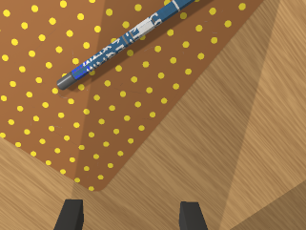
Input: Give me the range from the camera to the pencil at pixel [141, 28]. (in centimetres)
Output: Close to 20 centimetres.
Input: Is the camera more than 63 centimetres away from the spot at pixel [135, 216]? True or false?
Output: False.
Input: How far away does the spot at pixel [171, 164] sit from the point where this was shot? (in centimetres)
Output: Its depth is about 25 centimetres.
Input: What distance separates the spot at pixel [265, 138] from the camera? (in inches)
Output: It's roughly 10 inches from the lens.
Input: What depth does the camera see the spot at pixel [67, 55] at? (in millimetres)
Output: Maybe 208 millimetres.
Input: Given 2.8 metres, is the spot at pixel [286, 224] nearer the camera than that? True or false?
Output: True.
